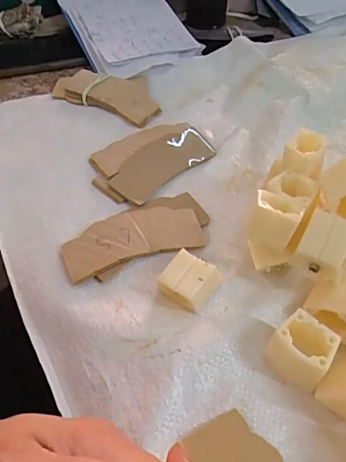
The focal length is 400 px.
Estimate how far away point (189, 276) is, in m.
0.28
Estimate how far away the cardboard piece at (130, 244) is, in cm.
32.9
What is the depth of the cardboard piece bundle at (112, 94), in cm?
46.9
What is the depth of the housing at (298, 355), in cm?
25.4
